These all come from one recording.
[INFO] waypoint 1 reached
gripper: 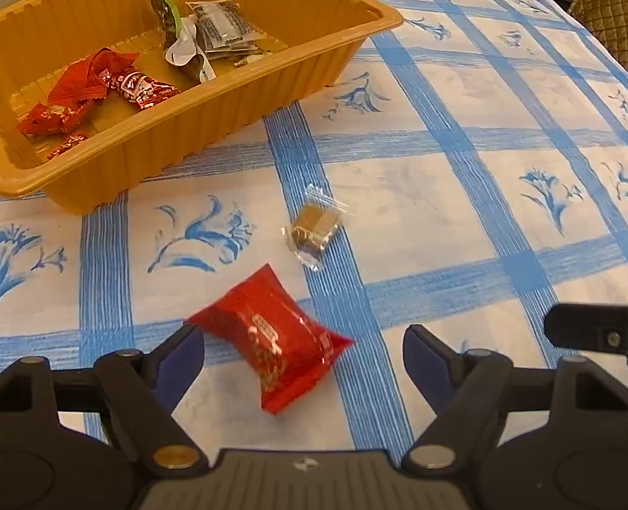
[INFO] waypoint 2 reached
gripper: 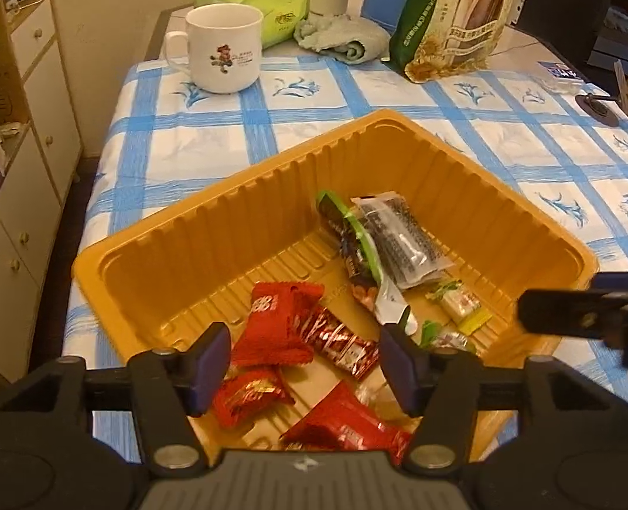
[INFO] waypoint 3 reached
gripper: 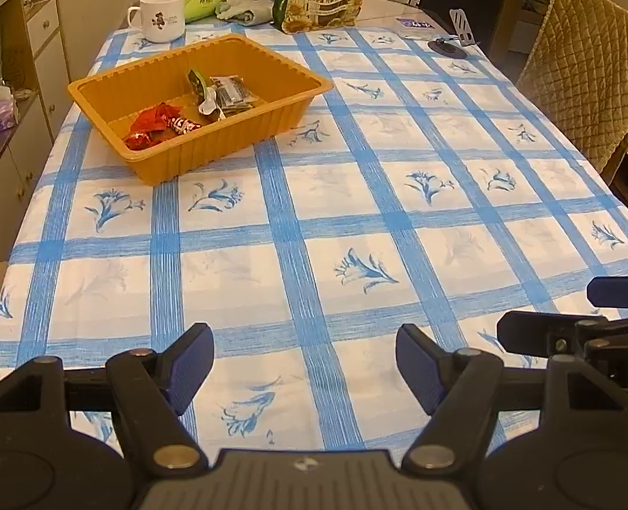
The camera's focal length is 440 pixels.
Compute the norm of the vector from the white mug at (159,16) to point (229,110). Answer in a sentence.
The 3D distance between the white mug at (159,16) and point (229,110) comes to 11.6 inches.

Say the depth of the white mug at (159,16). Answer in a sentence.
Looking through the camera, the white mug at (159,16) is about 25.6 inches away.

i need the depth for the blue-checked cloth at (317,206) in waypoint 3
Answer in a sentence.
The range from the camera to the blue-checked cloth at (317,206) in waypoint 3 is 17.9 inches.

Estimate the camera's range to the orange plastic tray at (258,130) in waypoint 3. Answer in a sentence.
The distance from the camera to the orange plastic tray at (258,130) in waypoint 3 is 19.5 inches.

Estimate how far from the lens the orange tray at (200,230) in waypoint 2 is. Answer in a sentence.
The distance between the lens and the orange tray at (200,230) in waypoint 2 is 10.3 inches.

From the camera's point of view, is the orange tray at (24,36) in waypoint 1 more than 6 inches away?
yes

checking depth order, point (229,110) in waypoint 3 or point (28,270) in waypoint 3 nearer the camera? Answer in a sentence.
When point (229,110) in waypoint 3 and point (28,270) in waypoint 3 are compared by distance to the camera, the closer is point (28,270) in waypoint 3.

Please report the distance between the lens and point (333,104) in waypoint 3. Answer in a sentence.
Point (333,104) in waypoint 3 appears at a camera distance of 23.6 inches.

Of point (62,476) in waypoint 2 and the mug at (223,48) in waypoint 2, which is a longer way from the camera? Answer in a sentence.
Out of point (62,476) in waypoint 2 and the mug at (223,48) in waypoint 2, the one further from the camera is the mug at (223,48) in waypoint 2.

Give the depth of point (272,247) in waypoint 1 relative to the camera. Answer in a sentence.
The picture puts point (272,247) in waypoint 1 at a depth of 9.1 inches.

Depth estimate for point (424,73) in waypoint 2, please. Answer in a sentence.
The picture puts point (424,73) in waypoint 2 at a depth of 20.5 inches.

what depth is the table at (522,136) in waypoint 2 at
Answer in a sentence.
The camera sees the table at (522,136) in waypoint 2 at a depth of 18.8 inches.

